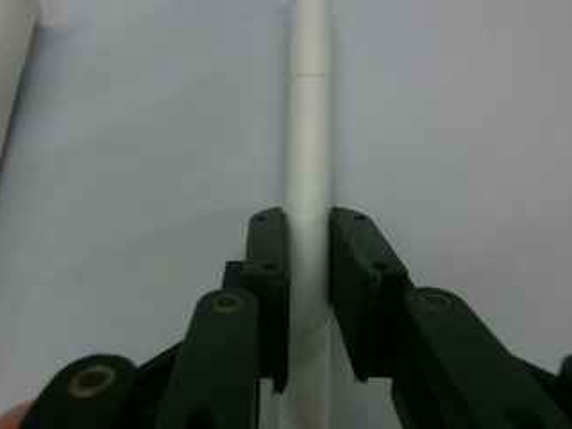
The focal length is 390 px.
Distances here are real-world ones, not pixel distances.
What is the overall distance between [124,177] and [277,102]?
52 millimetres

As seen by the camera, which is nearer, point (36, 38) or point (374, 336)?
point (374, 336)

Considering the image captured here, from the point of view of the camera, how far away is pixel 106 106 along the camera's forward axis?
118mm

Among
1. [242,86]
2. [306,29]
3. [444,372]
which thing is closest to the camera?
[444,372]

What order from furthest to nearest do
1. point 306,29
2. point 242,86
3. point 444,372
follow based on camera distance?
1. point 242,86
2. point 306,29
3. point 444,372

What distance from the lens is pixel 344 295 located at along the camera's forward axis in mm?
82

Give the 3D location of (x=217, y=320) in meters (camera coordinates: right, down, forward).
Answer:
(-0.011, 0.017, 0.062)

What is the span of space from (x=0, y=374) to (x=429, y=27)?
0.164 m

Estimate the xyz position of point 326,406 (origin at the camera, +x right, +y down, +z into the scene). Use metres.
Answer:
(0.009, 0.044, 0.088)

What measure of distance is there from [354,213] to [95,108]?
0.086 m

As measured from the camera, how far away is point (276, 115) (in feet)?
0.391

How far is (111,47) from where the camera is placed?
12.1 cm

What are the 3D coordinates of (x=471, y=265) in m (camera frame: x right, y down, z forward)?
(0.054, 0.015, 0.114)

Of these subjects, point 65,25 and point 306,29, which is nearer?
point 306,29

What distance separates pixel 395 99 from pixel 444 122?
1.6 cm

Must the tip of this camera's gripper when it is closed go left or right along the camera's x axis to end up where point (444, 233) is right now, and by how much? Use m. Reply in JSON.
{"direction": "right", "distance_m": 0.040}

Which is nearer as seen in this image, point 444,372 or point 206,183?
point 444,372

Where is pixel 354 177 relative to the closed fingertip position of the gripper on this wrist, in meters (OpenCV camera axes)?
(0.014, -0.019, 0.003)

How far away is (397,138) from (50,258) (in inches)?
4.27

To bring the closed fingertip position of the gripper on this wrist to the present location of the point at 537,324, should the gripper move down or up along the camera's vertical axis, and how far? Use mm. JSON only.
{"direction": "down", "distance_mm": 24}

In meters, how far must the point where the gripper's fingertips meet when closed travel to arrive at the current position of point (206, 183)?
0.034

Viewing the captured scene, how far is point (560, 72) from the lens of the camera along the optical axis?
0.124 metres

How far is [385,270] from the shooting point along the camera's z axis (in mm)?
69

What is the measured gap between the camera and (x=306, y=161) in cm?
9.3

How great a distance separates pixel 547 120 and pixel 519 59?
0.071 feet

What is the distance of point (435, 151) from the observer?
11.9 centimetres

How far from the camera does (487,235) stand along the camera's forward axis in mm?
115
